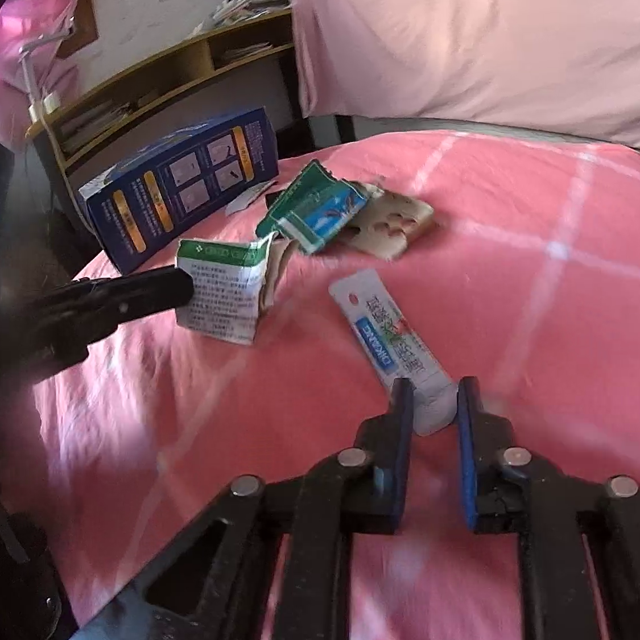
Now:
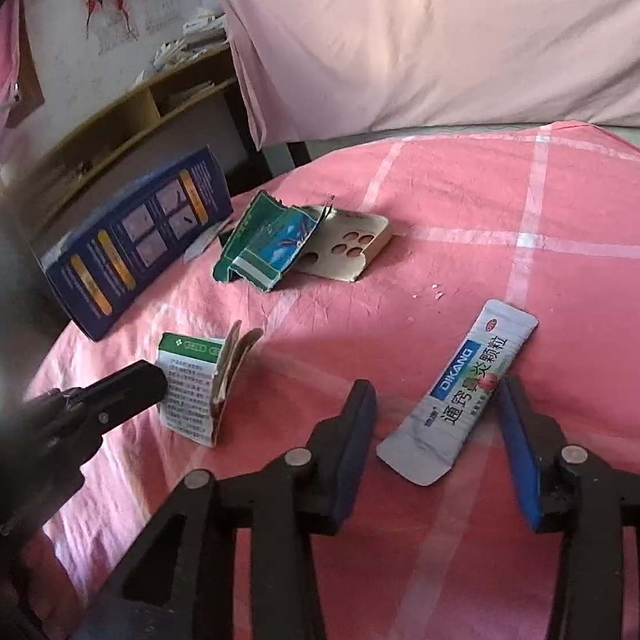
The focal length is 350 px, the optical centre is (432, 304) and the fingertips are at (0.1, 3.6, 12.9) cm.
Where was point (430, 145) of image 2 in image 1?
[482, 145]
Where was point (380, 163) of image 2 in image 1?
[431, 153]
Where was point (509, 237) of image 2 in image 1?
[543, 244]
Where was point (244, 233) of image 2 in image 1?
[292, 197]
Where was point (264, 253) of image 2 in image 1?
[309, 219]
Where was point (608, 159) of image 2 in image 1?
out of view
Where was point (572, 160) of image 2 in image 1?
[612, 182]
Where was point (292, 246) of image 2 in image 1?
[337, 216]
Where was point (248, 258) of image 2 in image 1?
[293, 221]
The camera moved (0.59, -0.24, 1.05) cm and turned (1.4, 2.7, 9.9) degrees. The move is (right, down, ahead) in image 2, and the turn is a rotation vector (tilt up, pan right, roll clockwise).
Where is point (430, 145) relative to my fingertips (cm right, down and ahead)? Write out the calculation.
Same point in image 1: (482, 145)
Lens distortion: too large to triangulate
Estimated depth ≈ 23.7 cm
Right of the camera ≈ -0.1 cm
Down from the camera ≈ -11.6 cm
From the fingertips = (right, down, depth) - fingertips = (-0.1, -11.6, 23.7) - (0.1, 3.6, 12.9) = (-0.2, -15.2, 10.8) cm
Would closing now pinch that exact spot? no
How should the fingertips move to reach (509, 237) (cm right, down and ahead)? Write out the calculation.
Same point in image 1: (543, 244)
Lens distortion: small
Corrected for the turn = (543, 244) rotated by (-1.4, -2.7, -9.9) degrees = (514, 237)
Shift in x = 514 - 509 = 5 px, too small to triangulate
Estimated depth ≈ 17.1 cm
Right of the camera ≈ 3.9 cm
Down from the camera ≈ -3.4 cm
From the fingertips = (right, down, depth) - fingertips = (3.9, -3.4, 17.1) - (0.1, 3.6, 12.9) = (3.8, -7.0, 4.2) cm
Would closing now pinch that exact spot? no
